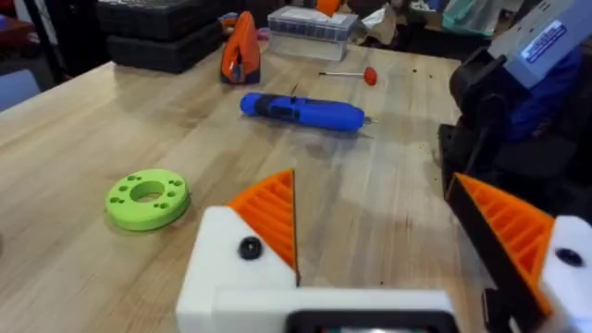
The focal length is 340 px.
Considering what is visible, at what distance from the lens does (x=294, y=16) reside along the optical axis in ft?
2.615

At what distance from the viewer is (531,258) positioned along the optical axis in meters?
0.148

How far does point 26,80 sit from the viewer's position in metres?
1.276

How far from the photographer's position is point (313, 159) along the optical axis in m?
0.489

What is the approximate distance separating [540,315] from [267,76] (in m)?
0.665

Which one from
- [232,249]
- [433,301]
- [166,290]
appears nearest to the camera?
[433,301]

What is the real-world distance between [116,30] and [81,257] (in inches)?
20.87

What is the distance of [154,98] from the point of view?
61.5 centimetres

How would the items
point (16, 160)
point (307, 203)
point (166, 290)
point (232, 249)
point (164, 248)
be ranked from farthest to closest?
point (16, 160) → point (307, 203) → point (164, 248) → point (166, 290) → point (232, 249)

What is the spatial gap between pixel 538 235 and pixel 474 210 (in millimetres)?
28

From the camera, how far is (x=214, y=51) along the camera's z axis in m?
0.827

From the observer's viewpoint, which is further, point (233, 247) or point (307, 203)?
point (307, 203)

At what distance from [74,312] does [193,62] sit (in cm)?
58.1

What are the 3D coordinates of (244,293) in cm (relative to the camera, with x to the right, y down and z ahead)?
(-1.5, 3.9, 10.6)

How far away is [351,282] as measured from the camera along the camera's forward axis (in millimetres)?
329

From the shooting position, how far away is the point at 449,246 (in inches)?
14.66

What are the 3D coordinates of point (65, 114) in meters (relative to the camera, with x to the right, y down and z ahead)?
(-0.377, -0.092, 0.557)

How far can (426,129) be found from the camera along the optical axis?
0.579 m

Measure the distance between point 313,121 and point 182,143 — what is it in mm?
205

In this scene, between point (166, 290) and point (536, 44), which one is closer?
point (166, 290)

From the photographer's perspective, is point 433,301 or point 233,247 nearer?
point 433,301

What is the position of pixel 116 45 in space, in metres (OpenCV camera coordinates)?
(-0.368, -0.257, 0.698)

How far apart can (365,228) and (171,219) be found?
0.719 feet
